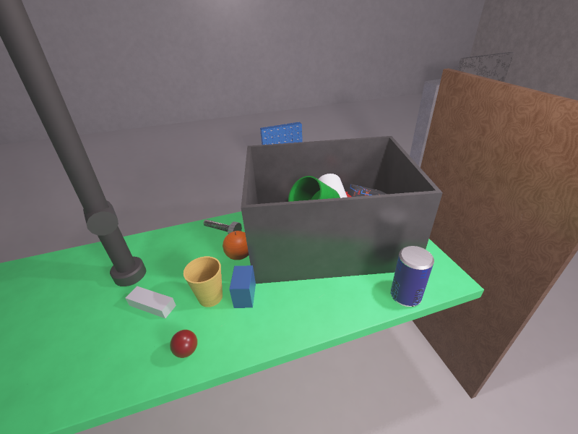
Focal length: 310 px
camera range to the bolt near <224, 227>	857 mm
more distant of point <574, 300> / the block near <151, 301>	point <574, 300>
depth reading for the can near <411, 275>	597 mm
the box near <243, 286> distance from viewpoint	636 mm
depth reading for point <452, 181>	984 mm
